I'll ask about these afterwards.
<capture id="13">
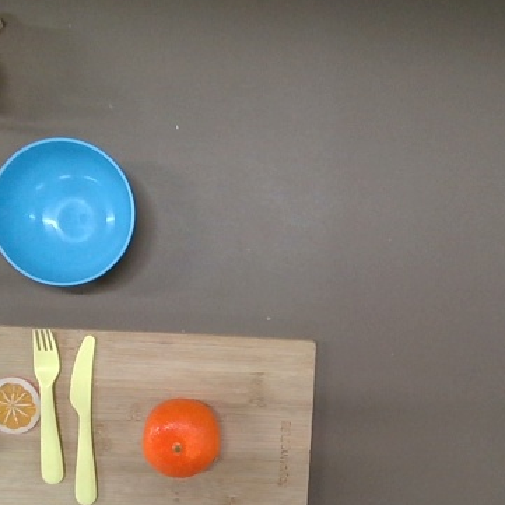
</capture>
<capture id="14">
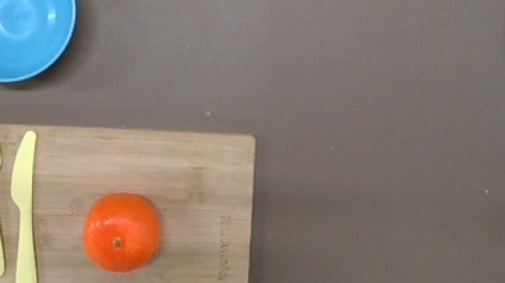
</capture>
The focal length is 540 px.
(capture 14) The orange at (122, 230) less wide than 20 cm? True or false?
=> true
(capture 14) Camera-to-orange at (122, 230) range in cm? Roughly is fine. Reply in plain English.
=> Estimated at 50 cm.
